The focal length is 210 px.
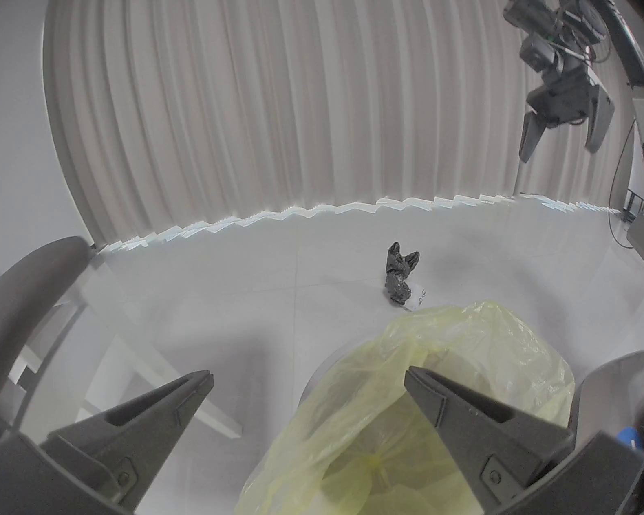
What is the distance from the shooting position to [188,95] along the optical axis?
2.889ft

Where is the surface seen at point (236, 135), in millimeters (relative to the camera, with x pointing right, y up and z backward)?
(-473, 699, -1048)

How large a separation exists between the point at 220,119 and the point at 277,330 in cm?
113.1

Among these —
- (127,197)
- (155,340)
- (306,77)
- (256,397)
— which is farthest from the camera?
(127,197)

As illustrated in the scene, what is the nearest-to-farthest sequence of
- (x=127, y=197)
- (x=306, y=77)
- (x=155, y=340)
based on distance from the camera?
(x=155, y=340) < (x=306, y=77) < (x=127, y=197)

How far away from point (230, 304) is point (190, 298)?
0.622 feet

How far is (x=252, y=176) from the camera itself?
1195mm

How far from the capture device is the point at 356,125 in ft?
3.515

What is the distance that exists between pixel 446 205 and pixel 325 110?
943mm

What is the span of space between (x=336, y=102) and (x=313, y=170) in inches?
15.88

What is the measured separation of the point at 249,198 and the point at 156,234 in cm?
75.5

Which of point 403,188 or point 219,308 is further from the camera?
point 403,188

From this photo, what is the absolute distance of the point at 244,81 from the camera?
90.2 cm

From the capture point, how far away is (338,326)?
0.567m

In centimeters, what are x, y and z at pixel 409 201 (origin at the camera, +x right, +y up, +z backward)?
(57.6, 36.7, -132.2)

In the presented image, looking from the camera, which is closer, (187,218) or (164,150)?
(164,150)

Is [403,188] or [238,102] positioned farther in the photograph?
[403,188]

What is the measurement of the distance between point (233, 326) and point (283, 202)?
0.900 meters

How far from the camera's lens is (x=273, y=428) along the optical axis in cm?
34.4

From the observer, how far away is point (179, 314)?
0.634 m

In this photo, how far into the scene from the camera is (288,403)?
1.291ft

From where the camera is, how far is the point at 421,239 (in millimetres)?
936

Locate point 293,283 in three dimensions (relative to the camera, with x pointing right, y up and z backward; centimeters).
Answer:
(-10.0, -9.2, -74.1)
